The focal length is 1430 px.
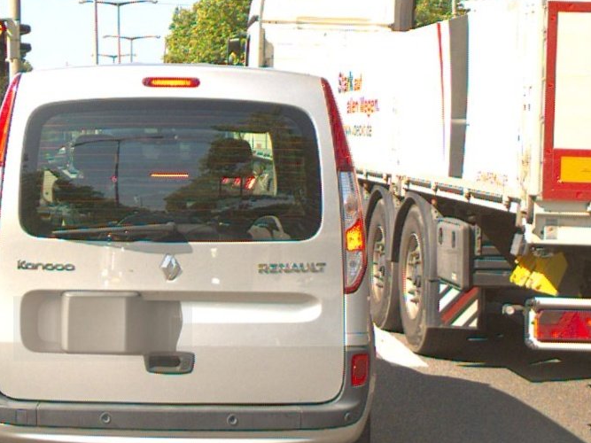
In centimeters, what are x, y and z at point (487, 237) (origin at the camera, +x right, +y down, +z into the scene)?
(117, 8, 898)

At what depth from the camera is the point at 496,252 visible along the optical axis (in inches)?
354

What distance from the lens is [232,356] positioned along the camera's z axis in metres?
5.72

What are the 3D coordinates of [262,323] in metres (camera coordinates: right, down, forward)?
(-0.13, 0.39, 5.74)

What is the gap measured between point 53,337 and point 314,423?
110 centimetres

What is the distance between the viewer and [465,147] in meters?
9.01

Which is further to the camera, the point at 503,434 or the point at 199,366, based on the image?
the point at 503,434

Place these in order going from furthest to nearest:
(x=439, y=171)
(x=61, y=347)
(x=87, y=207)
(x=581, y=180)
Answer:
(x=439, y=171)
(x=581, y=180)
(x=87, y=207)
(x=61, y=347)

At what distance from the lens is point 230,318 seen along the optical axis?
5758 millimetres

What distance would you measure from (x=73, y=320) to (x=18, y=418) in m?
0.43

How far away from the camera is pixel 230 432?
574 centimetres

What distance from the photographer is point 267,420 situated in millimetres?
5657

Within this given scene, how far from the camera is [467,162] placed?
8.85 meters

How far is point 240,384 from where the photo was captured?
5.73 metres

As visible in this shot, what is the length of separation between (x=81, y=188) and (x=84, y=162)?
3.41 ft

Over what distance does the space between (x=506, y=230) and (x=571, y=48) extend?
6.55 feet

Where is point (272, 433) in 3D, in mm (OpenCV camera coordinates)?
(-93, 789, 5674)

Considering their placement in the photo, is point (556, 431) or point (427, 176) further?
point (427, 176)

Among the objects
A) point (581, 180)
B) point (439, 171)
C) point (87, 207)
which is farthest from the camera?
point (439, 171)

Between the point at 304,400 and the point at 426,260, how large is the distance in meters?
4.72

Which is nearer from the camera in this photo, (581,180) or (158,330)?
(158,330)

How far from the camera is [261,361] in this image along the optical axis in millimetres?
5698

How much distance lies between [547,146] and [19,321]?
2.91m
